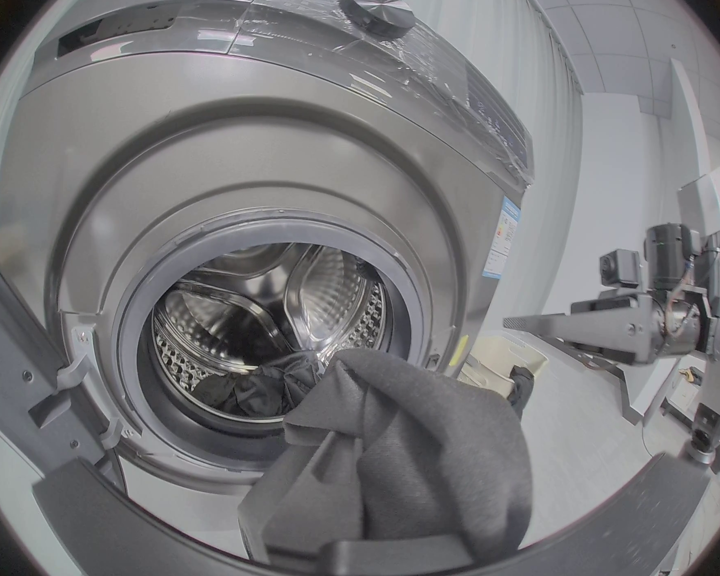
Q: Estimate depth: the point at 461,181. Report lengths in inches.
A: Looking through the camera, the point at 461,181 is about 7.2 inches away.
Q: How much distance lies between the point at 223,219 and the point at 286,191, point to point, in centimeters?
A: The estimated distance from the point at 286,191 to the point at 223,219 is 4.5 centimeters.
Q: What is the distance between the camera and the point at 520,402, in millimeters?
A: The point at 520,402 has a depth from the camera of 445 millimeters.
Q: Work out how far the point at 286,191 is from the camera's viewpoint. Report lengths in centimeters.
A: In camera coordinates, the point at 286,191 has a depth of 13.3 centimeters.
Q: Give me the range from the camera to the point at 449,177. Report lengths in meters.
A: From where the picture was taken, the point at 449,177 is about 0.174 meters away.
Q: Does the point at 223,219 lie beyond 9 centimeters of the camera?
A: yes
